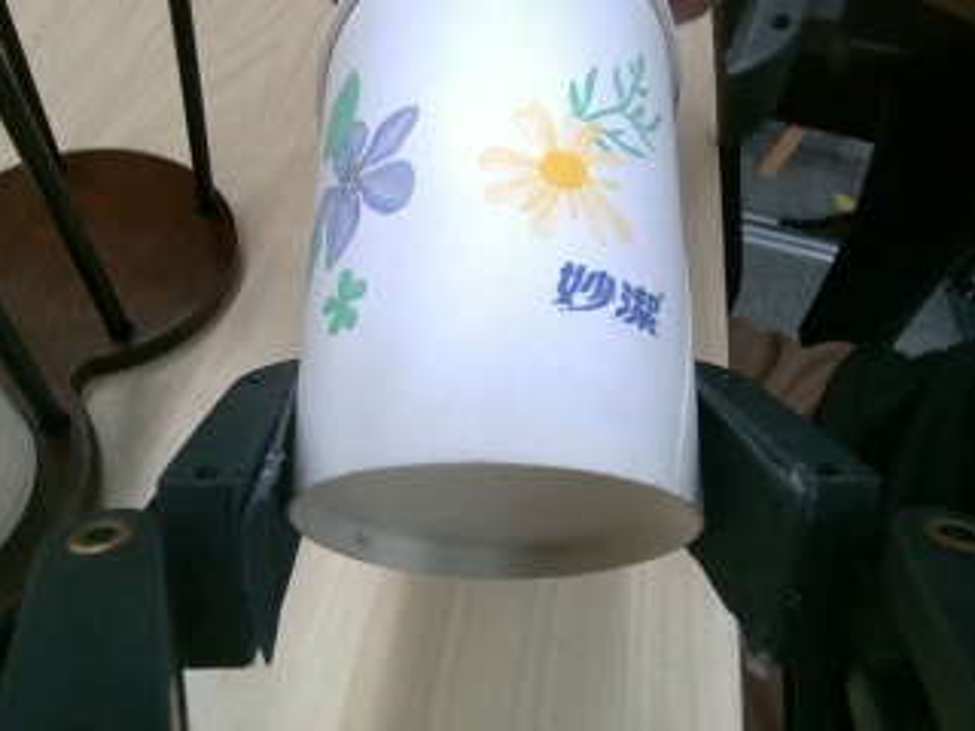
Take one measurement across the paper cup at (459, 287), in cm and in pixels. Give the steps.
Actual span ≈ 4.7 cm
Opposite edges: (309, 287), (687, 287)
Apparent span = 687 − 309 = 378 px
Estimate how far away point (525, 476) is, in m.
0.069
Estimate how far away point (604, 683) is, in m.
0.185
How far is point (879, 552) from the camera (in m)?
0.065
